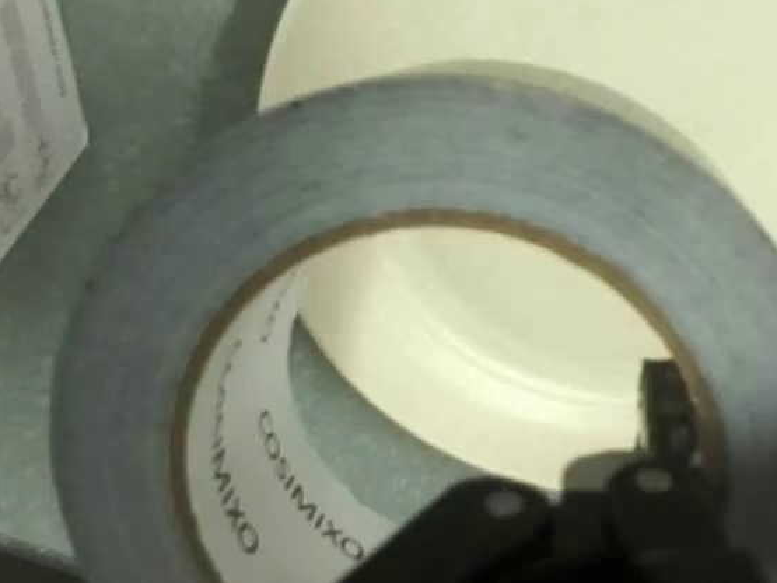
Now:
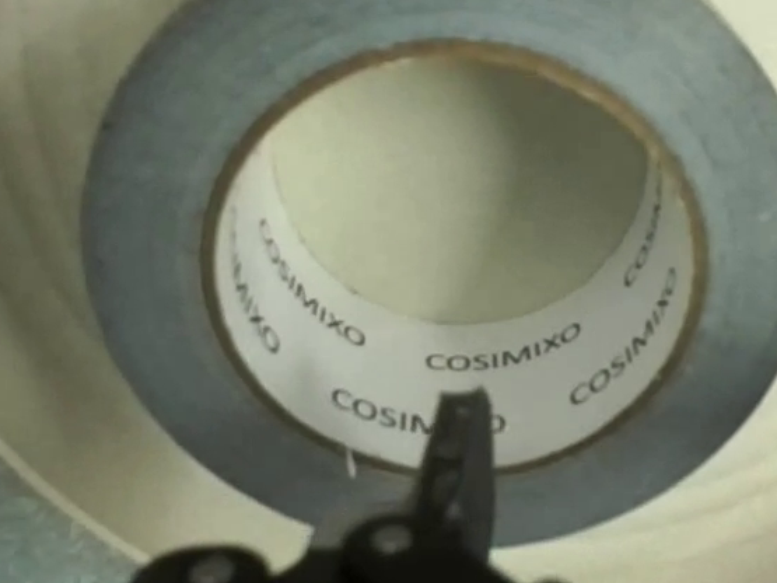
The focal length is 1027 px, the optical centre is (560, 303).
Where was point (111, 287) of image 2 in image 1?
moved
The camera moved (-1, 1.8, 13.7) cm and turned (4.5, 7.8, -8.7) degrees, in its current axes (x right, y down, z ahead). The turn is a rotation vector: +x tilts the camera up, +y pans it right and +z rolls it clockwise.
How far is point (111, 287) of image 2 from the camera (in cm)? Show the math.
Match in image 1: it moved, so can't triangulate
Depth by eye ≈ 16.2 cm
